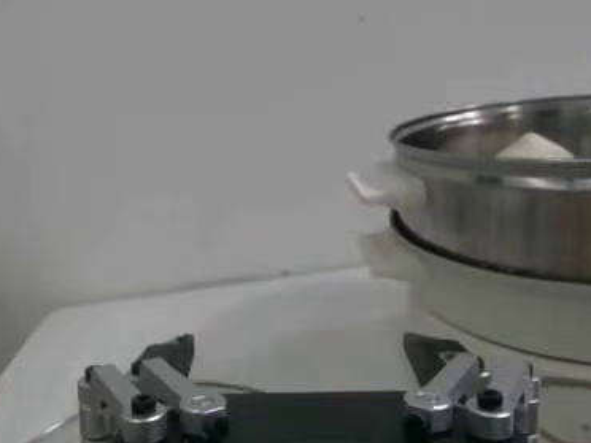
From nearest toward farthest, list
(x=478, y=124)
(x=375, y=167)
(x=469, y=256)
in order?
(x=469, y=256)
(x=375, y=167)
(x=478, y=124)

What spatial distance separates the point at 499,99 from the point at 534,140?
0.246 meters

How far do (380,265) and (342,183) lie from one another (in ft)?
1.000

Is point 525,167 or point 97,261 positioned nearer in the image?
point 525,167

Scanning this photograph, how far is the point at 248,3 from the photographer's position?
2.058ft

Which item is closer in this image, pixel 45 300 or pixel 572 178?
pixel 572 178

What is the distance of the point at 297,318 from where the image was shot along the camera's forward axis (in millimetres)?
619

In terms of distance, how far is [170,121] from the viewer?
66.0 cm

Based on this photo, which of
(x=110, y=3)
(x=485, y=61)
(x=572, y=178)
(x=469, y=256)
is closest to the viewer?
(x=572, y=178)

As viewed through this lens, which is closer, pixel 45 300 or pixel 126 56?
pixel 126 56

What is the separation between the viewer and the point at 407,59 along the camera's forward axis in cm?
66.9

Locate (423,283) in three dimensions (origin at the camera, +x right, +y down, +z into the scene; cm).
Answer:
(9.5, 4.6, 39.4)

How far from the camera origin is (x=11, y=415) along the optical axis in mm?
483

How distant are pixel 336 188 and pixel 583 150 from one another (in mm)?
301

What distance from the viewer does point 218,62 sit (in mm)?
645

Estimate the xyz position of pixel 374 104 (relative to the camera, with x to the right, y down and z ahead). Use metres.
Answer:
(0.101, -0.152, 0.682)

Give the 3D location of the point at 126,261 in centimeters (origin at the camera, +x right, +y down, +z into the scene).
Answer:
(-23.3, 5.5, 70.7)

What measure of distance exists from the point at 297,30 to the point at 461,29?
8.17 inches

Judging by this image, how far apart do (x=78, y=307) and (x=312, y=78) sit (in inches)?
17.26

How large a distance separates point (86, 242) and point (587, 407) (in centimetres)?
59.5

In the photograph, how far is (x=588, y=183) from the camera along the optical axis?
0.940ft

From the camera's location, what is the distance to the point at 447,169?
0.341m

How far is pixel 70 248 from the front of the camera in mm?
692
